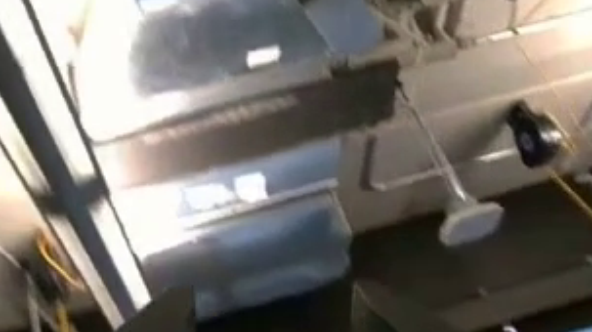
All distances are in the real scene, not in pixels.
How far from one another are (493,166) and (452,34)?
4.867ft

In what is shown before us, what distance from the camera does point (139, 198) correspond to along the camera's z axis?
94.34 inches

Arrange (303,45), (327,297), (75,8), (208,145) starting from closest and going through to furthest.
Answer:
(75,8) < (303,45) < (208,145) < (327,297)

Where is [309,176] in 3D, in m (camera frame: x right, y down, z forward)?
(0.049, 0.048, 2.702)

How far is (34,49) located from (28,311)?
2301 mm

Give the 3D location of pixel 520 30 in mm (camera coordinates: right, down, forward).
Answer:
(974, -593, 2958)

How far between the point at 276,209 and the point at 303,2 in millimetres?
1025

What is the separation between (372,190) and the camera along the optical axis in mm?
3863

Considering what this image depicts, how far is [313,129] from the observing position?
7.794 ft

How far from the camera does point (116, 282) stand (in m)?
1.973

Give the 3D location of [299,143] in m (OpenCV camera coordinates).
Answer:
(0.007, -0.081, 2.371)

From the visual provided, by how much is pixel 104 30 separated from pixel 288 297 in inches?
89.73

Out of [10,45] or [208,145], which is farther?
[208,145]

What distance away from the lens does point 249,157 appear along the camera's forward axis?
7.572 ft

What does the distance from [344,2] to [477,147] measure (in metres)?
1.920

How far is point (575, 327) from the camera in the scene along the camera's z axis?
12.934ft

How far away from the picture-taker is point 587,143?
4.091 m

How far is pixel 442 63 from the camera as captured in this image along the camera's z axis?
3.017m

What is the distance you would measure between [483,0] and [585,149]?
182.4 centimetres

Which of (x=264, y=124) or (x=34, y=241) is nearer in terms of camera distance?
(x=264, y=124)

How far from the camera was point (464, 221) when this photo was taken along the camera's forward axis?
2874mm

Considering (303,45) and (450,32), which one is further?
(450,32)

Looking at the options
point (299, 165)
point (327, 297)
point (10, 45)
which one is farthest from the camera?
point (327, 297)
